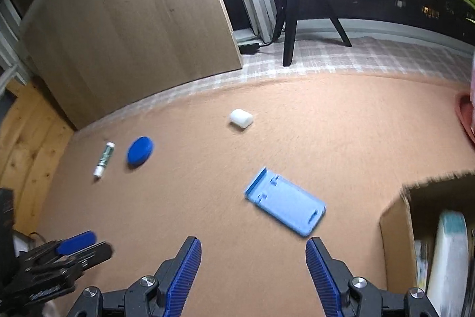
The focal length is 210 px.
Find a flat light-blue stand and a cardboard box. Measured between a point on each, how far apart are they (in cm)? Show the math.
Flat light-blue stand: pixel (285, 206), depth ≈ 19.7 cm
Cardboard box: pixel (397, 219), depth ≈ 12.2 cm
Gap across the image ≈ 7.2 cm
Depth gap = 19.7 − 12.2 = 7.5 cm
Total distance = √(gap across the image² + depth gap²) = √(7.2² + 7.5²) = 10.4 cm
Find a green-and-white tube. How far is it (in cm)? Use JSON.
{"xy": [103, 159], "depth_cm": 31.4}
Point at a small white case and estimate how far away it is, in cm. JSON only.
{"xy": [240, 118], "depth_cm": 25.6}
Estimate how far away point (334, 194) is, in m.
0.193
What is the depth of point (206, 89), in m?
0.330
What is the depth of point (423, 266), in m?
0.122
